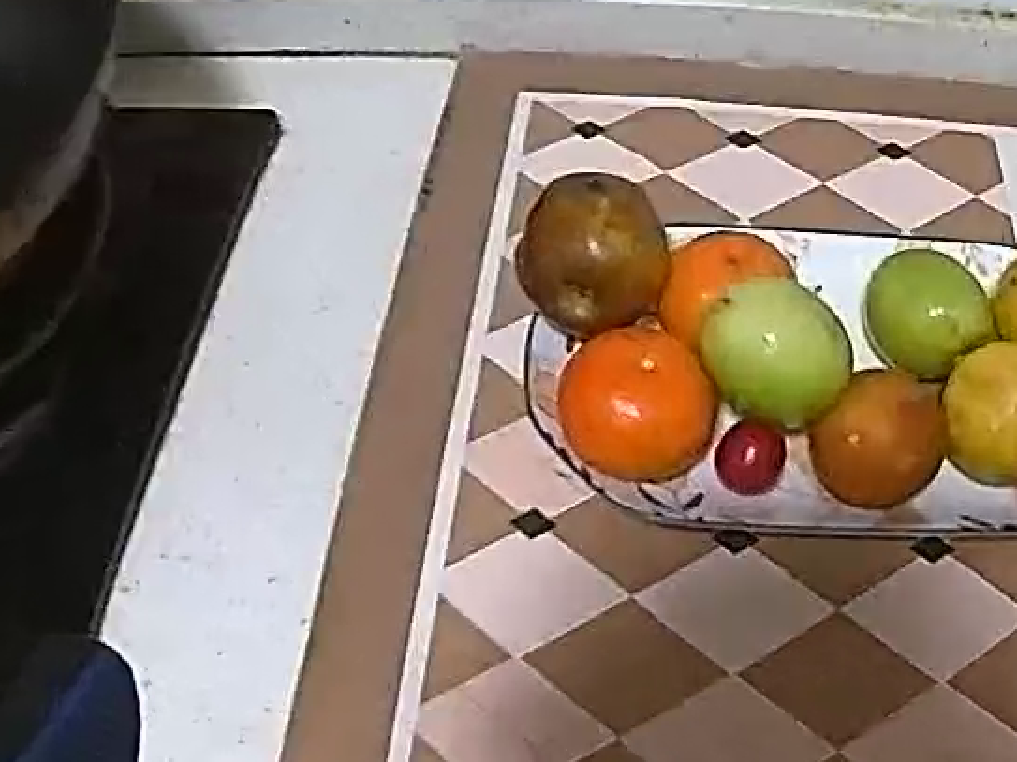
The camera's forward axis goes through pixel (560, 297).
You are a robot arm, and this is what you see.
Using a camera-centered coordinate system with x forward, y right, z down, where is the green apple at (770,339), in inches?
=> (16.8, 2.9, 0.4)
